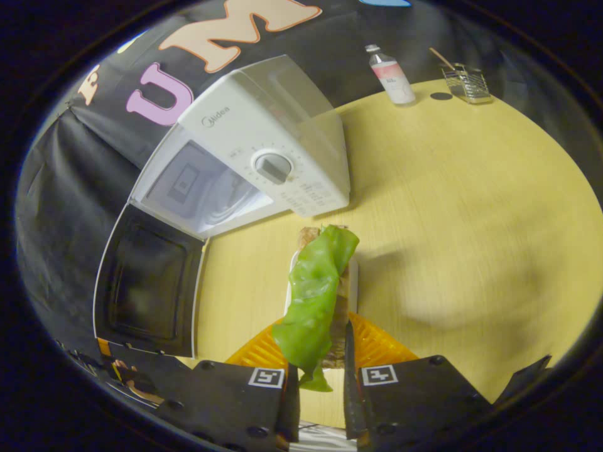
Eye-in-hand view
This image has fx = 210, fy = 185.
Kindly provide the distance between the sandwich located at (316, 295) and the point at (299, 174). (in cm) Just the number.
16.7

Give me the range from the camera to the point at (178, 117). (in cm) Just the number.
48.2

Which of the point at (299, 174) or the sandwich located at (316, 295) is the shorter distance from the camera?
sandwich located at (316, 295)

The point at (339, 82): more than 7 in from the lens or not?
Yes

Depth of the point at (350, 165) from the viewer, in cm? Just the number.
32.5

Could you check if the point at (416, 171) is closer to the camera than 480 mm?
Yes

